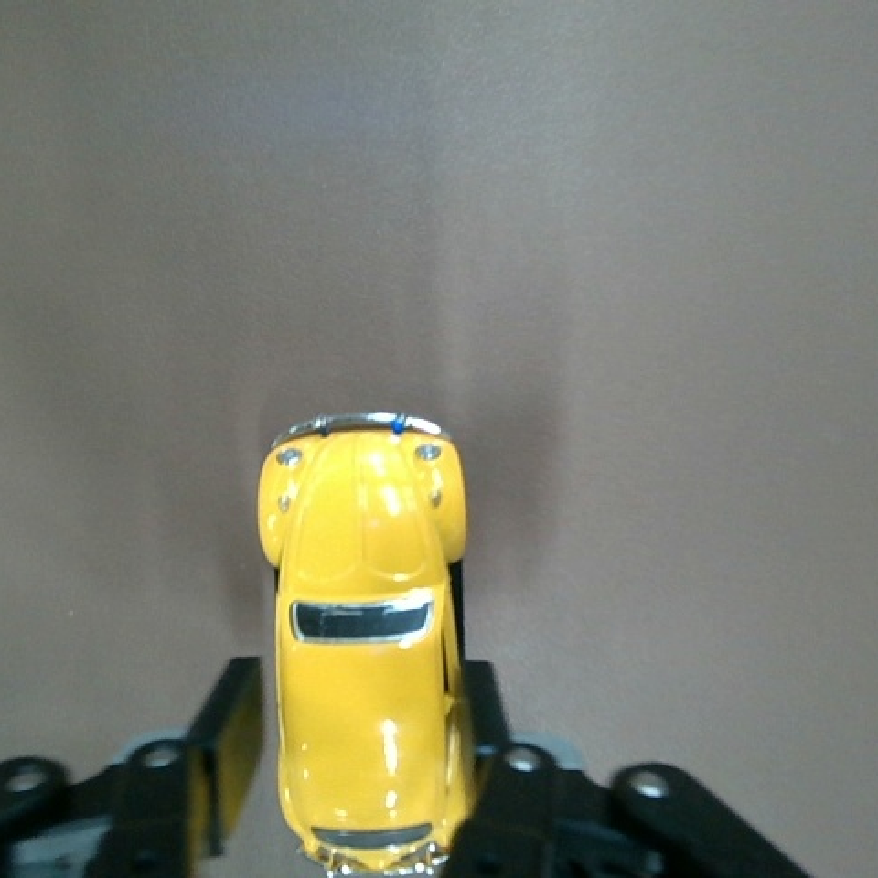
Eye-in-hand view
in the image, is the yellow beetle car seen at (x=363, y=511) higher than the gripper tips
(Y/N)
Y
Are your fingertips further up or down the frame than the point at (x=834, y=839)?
up
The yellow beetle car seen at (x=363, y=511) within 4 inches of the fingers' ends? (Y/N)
Y
